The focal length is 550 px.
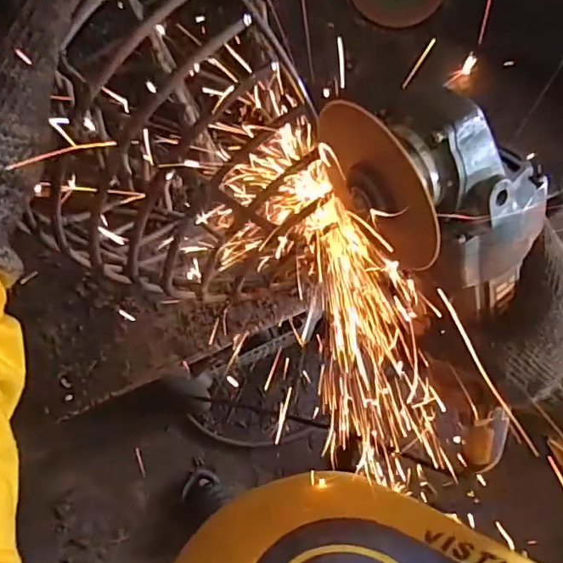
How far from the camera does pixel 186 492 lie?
48.65 inches

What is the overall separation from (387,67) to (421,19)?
61mm

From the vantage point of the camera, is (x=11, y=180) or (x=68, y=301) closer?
(x=11, y=180)

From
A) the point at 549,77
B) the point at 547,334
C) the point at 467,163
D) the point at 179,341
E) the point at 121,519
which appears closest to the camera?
the point at 467,163

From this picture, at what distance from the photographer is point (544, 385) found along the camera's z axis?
0.292m

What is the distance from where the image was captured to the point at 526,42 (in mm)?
558

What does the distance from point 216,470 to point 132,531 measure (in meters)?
0.229

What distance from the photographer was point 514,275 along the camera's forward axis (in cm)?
29.6

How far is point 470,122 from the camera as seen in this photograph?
0.233 metres

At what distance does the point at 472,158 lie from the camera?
0.239 m

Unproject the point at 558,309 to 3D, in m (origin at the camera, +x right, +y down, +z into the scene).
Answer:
(0.154, 0.016, 0.293)

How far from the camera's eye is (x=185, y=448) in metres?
1.264

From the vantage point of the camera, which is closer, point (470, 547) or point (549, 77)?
point (470, 547)

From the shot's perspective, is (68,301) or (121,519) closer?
(68,301)

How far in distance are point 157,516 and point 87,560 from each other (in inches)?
6.76

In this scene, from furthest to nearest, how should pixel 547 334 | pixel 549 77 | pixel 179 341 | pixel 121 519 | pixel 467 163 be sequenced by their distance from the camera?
pixel 121 519, pixel 549 77, pixel 179 341, pixel 547 334, pixel 467 163

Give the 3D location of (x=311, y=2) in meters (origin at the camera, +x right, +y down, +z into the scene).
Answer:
(0.032, -0.269, 0.573)

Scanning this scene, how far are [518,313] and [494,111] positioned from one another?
0.344 m

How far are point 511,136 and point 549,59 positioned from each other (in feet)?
0.248

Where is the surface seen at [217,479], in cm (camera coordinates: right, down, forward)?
(-14.7, 46.2, 124.0)

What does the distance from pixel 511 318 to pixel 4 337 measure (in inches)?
10.20

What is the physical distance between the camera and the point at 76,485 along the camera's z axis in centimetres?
125.8

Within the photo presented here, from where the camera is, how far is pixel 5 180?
24.8cm
